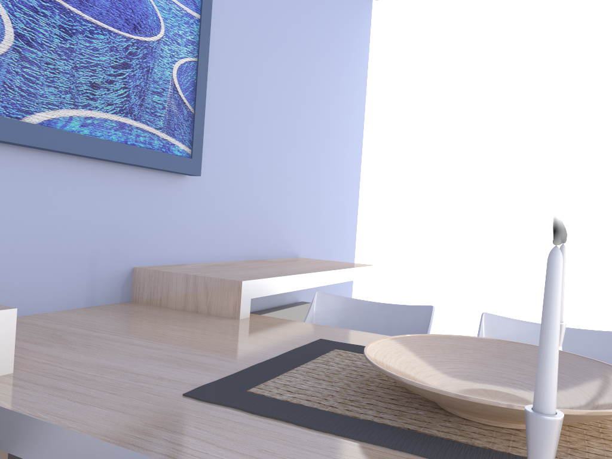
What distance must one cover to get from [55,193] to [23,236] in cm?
16

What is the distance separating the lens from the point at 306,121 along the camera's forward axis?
118 inches

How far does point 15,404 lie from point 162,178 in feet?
4.06

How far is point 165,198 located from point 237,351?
0.92 metres

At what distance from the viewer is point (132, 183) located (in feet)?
6.09

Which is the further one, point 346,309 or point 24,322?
point 346,309

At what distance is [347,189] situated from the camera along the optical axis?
11.9 ft

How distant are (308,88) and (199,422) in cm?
246

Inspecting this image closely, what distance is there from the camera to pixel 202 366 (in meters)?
1.12

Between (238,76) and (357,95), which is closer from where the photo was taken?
(238,76)

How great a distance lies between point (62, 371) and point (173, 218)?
108cm

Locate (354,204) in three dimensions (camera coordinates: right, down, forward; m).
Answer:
(0.35, -0.18, 3.76)

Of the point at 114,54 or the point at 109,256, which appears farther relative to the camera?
the point at 109,256

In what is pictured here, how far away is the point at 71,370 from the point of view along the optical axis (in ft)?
3.40

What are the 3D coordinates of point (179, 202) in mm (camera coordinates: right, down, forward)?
(-497, -105, 2084)

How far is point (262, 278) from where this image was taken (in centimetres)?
181

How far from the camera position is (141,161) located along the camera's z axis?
5.86 feet

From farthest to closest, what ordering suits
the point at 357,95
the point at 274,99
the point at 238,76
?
the point at 357,95
the point at 274,99
the point at 238,76

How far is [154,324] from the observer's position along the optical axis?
1513mm

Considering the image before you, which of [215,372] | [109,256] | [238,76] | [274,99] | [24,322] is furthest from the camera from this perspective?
[274,99]

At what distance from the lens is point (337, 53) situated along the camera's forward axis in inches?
131

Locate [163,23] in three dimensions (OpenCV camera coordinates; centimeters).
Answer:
(-50, -72, 184)

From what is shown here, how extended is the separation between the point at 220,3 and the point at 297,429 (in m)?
1.92
